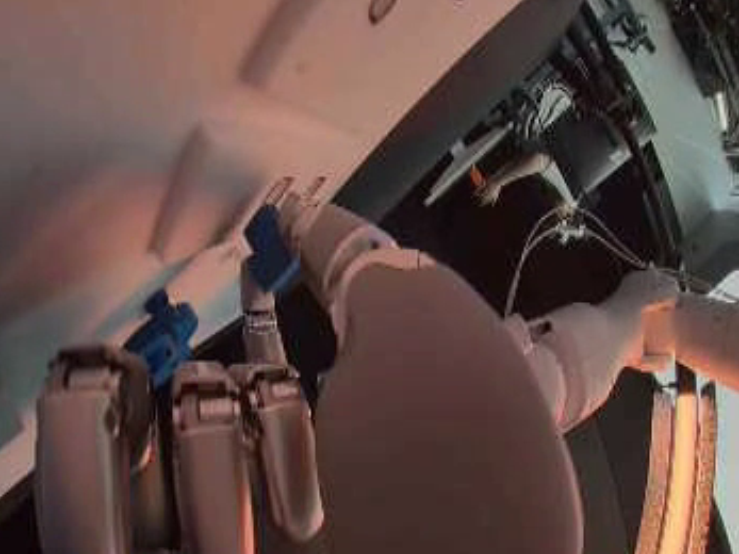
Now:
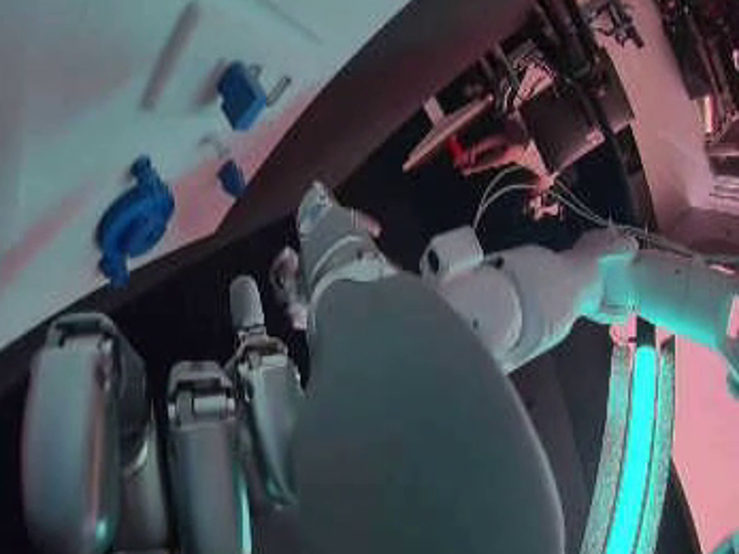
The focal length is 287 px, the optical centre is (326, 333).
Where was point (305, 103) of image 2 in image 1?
[338, 187]
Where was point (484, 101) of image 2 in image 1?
[504, 128]
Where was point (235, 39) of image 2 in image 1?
[259, 156]
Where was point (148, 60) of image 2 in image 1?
[148, 209]
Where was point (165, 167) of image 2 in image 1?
[185, 296]
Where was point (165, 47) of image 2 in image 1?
[168, 189]
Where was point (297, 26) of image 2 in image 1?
[334, 123]
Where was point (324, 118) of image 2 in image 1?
[356, 192]
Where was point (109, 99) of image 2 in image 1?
[106, 261]
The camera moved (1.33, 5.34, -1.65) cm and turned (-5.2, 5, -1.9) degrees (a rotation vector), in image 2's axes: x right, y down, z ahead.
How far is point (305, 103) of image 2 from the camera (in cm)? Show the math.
Same point in image 1: (338, 187)
Lens distortion: too large to triangulate
Depth by eye ≈ 23.2 cm
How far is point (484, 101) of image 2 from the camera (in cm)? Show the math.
Same point in image 1: (504, 128)
Lens distortion: too large to triangulate
Depth by eye ≈ 111.0 cm
